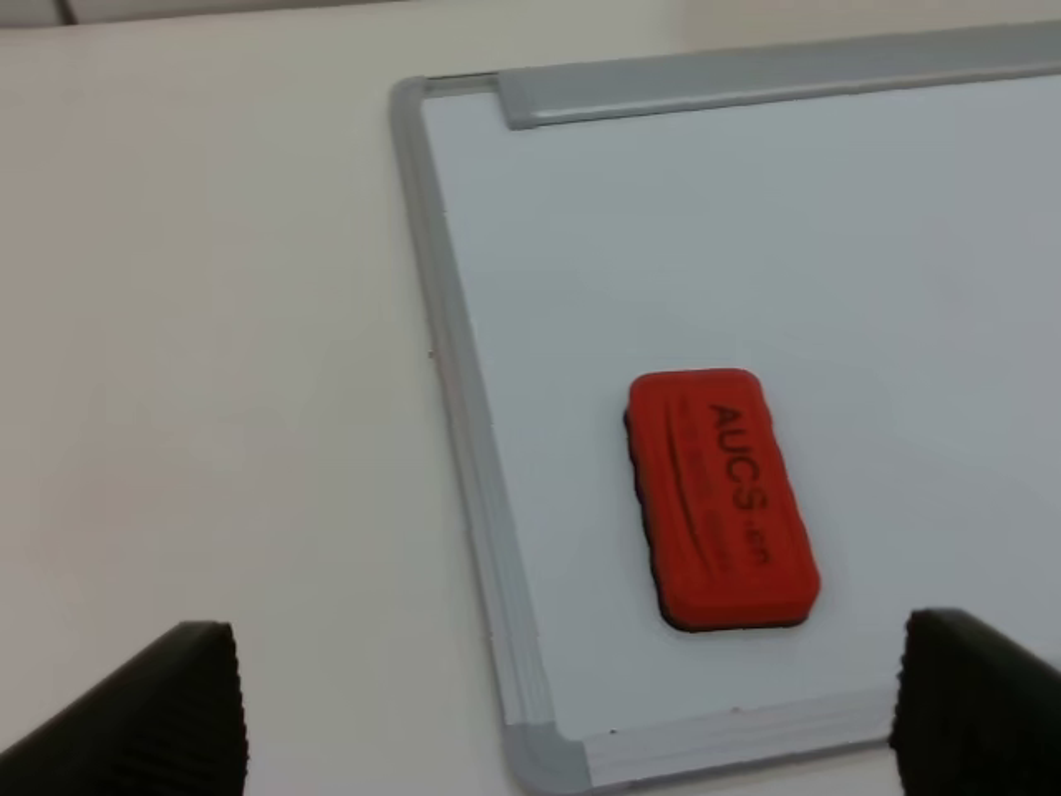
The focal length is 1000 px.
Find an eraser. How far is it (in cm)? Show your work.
Position in the image: (721, 496)
Endpoints: (642, 515), (792, 485)
Size in the image = sqrt((792 - 642)^2 + (515 - 485)^2) = 153 px
True size ≈ 6.0 cm
Depth = focal length * true size / size in the image = 1000 * 6.0 / 153 = 39.2 cm
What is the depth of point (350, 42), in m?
0.606
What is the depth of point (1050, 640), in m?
0.379
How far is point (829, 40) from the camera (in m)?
0.612
